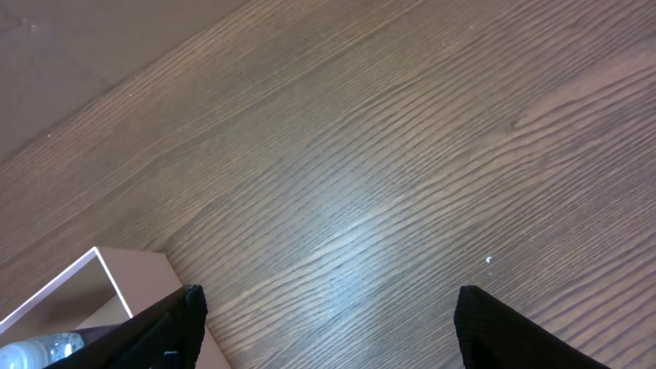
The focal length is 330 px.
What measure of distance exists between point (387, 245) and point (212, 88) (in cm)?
32.3

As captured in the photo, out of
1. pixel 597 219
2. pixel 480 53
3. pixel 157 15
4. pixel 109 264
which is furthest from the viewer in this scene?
pixel 157 15

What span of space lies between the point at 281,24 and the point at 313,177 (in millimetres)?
243

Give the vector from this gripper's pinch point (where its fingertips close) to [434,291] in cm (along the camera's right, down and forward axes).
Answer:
(11.4, 7.8, 25.0)

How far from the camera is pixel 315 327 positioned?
14.01 inches

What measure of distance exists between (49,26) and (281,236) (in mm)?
374

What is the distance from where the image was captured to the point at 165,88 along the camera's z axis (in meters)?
0.49

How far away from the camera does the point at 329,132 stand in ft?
1.37

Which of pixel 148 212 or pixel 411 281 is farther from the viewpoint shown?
pixel 148 212

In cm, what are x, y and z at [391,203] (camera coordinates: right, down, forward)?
(7.5, 2.3, 37.9)

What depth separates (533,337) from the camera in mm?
63

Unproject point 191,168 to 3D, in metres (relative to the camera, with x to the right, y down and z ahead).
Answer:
(-0.178, -0.019, 0.440)

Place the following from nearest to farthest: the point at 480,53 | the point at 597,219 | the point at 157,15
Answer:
the point at 597,219, the point at 480,53, the point at 157,15

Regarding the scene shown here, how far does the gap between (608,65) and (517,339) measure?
45.8cm

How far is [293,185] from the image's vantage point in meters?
0.41

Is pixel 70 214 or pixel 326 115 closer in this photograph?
pixel 326 115

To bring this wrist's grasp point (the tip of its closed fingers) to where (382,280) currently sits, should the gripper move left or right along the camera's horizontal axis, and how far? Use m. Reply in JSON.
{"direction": "right", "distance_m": 0.062}

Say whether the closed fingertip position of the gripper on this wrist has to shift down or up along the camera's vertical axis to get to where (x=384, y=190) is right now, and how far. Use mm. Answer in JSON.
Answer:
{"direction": "up", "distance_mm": 26}

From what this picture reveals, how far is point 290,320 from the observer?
36.2 centimetres

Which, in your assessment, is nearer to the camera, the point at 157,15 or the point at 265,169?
the point at 265,169

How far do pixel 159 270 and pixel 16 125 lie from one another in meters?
0.32

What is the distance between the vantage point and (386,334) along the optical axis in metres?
0.34

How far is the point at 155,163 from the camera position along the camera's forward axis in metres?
0.45

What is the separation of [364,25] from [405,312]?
1.212 ft

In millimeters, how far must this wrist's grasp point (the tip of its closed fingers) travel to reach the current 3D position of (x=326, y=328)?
285

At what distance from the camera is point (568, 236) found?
1.103 ft

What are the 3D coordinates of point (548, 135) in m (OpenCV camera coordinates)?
(0.250, -0.053, 0.368)
